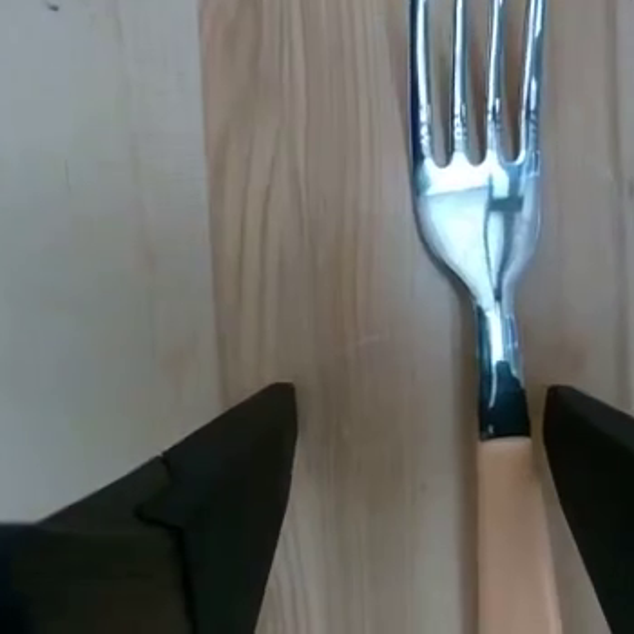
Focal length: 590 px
Query: Work out how far left or right the fork at column 477, row 198 is from the claw.
Result: right by 0.009 meters
Query: Straight-line distance, gripper fingertips to the pale handle at column 517, row 585?
[1] 0.035 meters
[2] 0.053 meters
Result: 1
Query: How far in front of the tool tip does the fork at column 477, row 198 sit along the tool axis, ignoring sideways offset?
Result: 0.007 meters
Query: In the camera on the hand, the fork at column 477, row 198 is how much up or down from the gripper center line?
[1] up by 0.038 meters
[2] down by 0.038 meters
Result: 1
